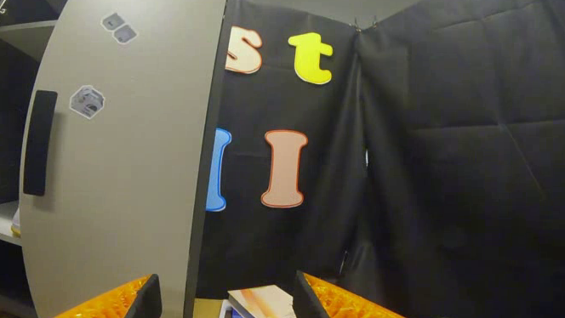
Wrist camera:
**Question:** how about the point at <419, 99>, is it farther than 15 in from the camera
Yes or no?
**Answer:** Yes

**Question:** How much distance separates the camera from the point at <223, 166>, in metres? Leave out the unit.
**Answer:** 0.893

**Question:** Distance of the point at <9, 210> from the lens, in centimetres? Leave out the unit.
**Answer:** 38.1

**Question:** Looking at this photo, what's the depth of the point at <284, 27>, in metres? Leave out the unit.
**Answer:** 1.021

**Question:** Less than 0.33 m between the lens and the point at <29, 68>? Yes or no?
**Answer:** No

